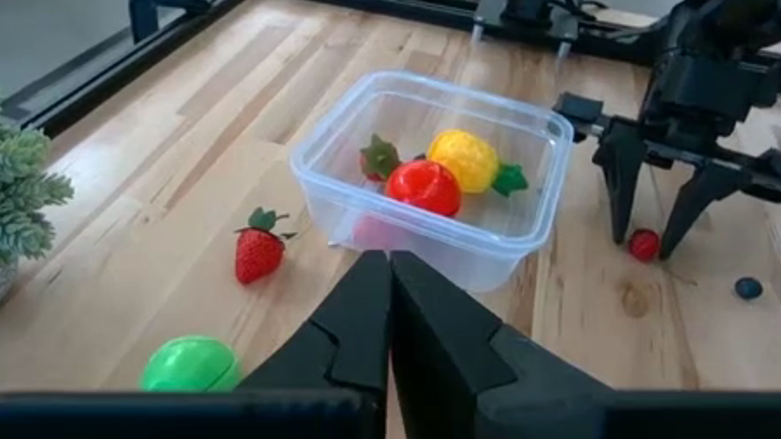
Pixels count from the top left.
Q: Which of the red tomato at (420, 186) or the strawberry at (259, 254) does not have the other one to its right, from the camera's view?
A: The red tomato
Q: If this photo were flipped horizontally, which side would the strawberry at (259, 254) be on, left or right?
A: Right
